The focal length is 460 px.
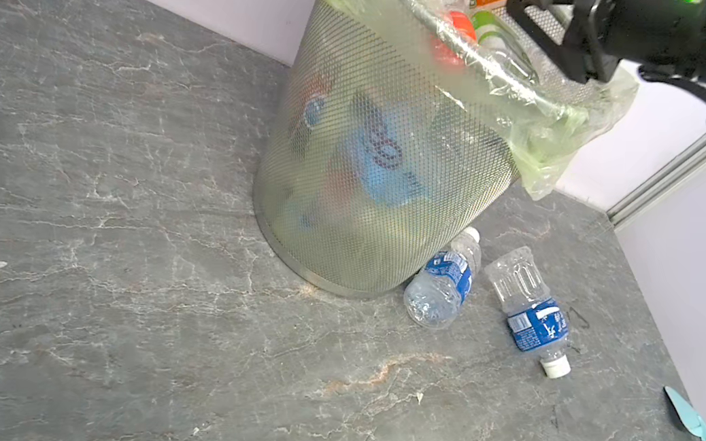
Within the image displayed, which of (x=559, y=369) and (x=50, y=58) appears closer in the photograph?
(x=50, y=58)

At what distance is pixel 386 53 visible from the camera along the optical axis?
12.65 inches

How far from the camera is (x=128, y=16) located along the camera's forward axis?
0.607m

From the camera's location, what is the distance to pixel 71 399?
331mm

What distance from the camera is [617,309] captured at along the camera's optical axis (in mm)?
770

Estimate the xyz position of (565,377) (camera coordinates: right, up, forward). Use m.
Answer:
(0.292, -0.202, 0.600)

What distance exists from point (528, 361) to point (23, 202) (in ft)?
1.878

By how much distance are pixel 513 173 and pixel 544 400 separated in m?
0.322

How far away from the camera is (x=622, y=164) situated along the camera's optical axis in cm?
92.9

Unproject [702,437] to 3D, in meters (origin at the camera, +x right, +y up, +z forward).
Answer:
(0.519, -0.301, 0.633)

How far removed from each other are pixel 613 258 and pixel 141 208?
0.828m

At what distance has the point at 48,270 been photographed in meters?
0.379

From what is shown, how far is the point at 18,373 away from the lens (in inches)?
12.89

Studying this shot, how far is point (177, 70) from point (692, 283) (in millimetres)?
944

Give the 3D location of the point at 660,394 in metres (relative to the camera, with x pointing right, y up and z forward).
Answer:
(0.490, -0.259, 0.687)

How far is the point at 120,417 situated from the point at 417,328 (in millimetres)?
312

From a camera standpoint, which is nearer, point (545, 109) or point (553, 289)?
point (545, 109)

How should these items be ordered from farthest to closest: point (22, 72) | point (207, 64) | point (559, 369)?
point (207, 64)
point (559, 369)
point (22, 72)

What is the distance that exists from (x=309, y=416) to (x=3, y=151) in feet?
1.133

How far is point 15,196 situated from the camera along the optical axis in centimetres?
40.3

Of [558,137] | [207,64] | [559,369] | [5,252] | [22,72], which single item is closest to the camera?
[558,137]

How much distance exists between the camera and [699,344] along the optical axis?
80.3cm

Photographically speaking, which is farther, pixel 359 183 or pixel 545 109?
pixel 359 183
